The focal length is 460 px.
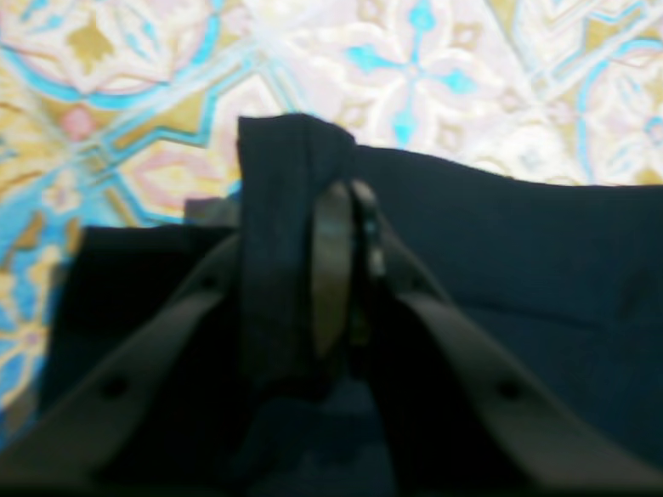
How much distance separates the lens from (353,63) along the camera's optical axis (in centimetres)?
18.7

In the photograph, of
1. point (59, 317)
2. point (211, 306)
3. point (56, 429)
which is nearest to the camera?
point (56, 429)

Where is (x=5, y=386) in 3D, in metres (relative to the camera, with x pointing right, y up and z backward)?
(-0.115, -0.049, -0.160)

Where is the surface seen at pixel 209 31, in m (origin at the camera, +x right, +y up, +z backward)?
(-0.047, 0.083, -0.174)

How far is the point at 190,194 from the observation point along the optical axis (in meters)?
0.174

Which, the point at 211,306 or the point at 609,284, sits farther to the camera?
the point at 609,284

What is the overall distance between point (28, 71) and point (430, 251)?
15.9 centimetres

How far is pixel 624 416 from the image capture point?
0.643 feet

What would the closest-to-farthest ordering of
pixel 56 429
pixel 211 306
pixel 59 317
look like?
pixel 56 429 → pixel 211 306 → pixel 59 317

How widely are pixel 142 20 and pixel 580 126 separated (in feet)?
0.625

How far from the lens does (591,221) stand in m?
0.194

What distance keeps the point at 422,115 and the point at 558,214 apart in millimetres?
69

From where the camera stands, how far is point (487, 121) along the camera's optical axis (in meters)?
0.200

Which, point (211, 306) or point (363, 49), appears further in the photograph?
point (363, 49)

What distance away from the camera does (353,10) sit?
18.6cm

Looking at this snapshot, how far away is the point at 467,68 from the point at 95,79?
0.149m

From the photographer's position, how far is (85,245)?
16.4 cm

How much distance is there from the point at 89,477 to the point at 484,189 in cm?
17.0

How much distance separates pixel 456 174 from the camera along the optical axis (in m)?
0.186

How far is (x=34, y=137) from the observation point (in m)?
0.161

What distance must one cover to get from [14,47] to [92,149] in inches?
1.72

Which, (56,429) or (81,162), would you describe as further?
(81,162)

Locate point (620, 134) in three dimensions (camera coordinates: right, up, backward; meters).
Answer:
(0.134, 0.053, -0.215)
